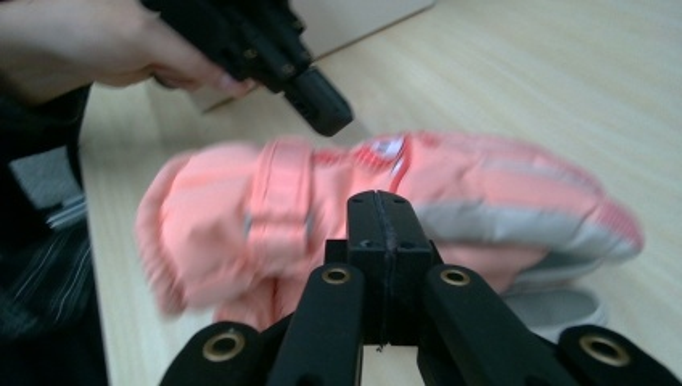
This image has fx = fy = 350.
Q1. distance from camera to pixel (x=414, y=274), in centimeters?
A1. 7.5 cm.

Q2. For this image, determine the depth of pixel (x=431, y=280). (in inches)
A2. 2.7 in.

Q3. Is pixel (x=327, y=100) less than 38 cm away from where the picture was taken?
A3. Yes.

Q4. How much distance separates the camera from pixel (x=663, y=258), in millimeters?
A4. 197 mm.

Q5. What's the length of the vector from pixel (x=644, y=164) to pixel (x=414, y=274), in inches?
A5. 9.8 in.

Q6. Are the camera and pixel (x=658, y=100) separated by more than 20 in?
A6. No.

